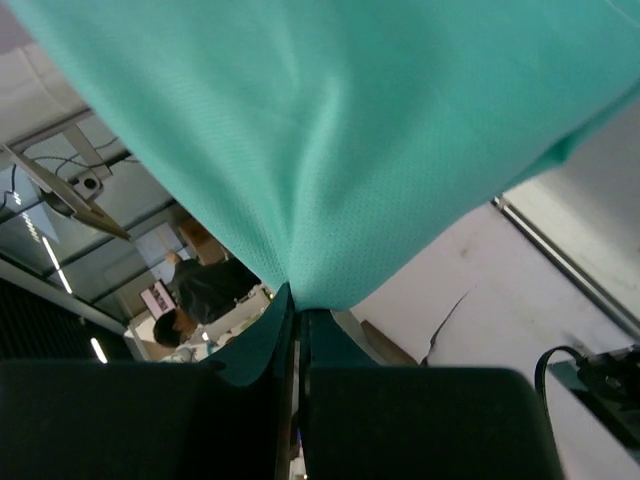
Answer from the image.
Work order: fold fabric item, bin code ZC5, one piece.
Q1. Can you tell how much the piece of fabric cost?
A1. No, the photo doesn't show what the fabric cost.

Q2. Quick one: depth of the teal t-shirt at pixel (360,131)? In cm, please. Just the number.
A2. 12.4

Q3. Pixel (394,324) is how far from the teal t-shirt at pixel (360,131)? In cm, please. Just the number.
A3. 59.0

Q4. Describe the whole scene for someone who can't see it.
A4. The view is tilted, with a dark gripper at the bottom holding teal cloth that fans out across the top. Behind it is a pale surface with a dark cable and some equipment at the right. On the left, a dark-haired person is in the background of an indoor space with bright strip lights.

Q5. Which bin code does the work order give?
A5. The work order gives bin code ZC5.

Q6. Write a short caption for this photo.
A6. A dark gripper pinches a piece of teal fabric above a pale surface in an indoor workspace.

